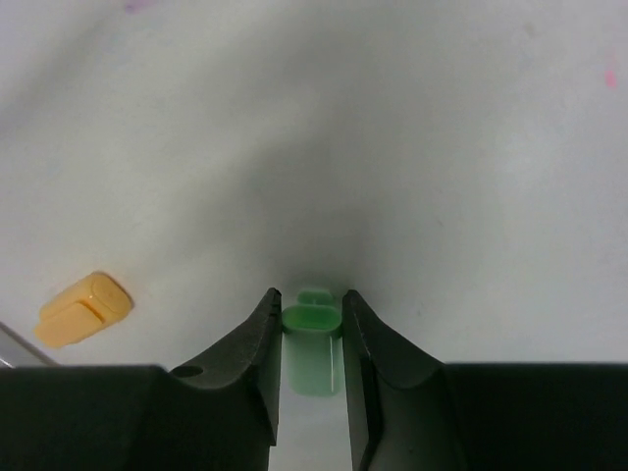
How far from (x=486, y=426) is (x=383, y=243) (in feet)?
0.341

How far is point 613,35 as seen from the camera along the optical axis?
9.3cm

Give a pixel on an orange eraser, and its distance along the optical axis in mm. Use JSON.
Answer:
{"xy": [83, 309], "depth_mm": 159}

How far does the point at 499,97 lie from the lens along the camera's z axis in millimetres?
105

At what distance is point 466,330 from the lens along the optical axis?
5.81 inches

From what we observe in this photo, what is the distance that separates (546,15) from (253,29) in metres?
0.075

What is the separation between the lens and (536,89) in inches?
4.02

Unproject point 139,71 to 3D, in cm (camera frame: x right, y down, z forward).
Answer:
(-5.6, -5.2, 11.9)

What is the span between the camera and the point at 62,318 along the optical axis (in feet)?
0.536

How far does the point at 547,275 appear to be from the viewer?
129mm

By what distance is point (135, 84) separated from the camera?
0.122 m

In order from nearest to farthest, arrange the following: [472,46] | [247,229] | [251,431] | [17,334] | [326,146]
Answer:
[251,431] < [472,46] < [326,146] < [247,229] < [17,334]

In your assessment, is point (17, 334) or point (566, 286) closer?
point (566, 286)

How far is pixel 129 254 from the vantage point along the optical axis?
159mm

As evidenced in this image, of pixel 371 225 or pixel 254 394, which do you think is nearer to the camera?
pixel 254 394

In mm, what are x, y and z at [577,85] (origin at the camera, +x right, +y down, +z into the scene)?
(68, -40, 100)

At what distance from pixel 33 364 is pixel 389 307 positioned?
0.195 meters

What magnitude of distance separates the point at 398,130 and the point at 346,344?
66mm

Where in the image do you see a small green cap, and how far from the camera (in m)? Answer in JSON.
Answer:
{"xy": [314, 358], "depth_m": 0.145}
